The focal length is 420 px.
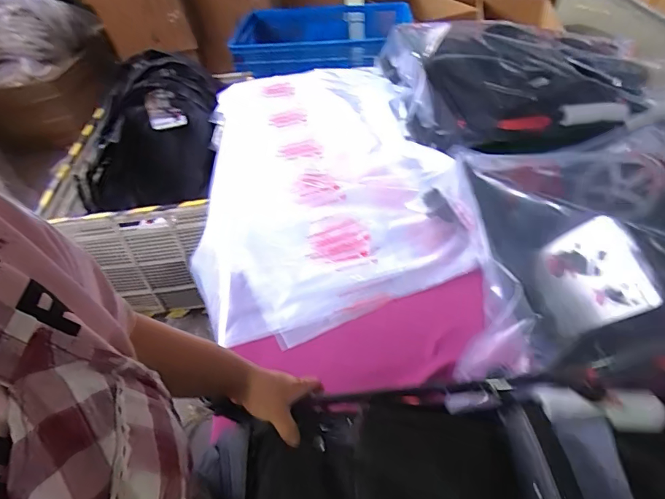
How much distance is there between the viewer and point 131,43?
5.902 ft

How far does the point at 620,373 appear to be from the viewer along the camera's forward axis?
0.596 meters

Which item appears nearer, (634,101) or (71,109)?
(634,101)

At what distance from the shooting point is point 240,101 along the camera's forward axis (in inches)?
51.94

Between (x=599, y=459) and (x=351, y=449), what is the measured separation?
10.54 inches

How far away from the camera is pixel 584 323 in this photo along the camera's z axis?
581mm

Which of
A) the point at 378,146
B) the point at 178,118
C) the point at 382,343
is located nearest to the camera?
the point at 382,343

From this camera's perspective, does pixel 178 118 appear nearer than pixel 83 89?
Yes

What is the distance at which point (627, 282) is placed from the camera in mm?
544

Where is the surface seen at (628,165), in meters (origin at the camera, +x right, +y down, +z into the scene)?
(0.445, -0.126, 0.634)

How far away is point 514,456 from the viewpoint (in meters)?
0.467

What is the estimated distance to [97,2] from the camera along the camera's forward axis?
1.610 m

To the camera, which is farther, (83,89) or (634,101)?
(83,89)

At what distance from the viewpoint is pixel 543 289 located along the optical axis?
619 millimetres

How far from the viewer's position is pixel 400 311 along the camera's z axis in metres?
0.801

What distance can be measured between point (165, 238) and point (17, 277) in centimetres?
118.5

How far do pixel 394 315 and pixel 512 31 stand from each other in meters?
0.751

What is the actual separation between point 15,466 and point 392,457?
0.348m

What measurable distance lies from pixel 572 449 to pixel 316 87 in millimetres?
1118

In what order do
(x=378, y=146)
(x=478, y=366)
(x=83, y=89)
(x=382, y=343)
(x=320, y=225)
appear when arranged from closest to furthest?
(x=478, y=366), (x=382, y=343), (x=320, y=225), (x=378, y=146), (x=83, y=89)

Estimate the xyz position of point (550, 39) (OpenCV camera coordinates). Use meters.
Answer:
(0.541, -0.521, 1.047)

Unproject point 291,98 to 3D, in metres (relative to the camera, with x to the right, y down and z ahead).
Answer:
(-0.123, -0.449, 1.260)

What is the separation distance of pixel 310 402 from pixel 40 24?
1854 mm
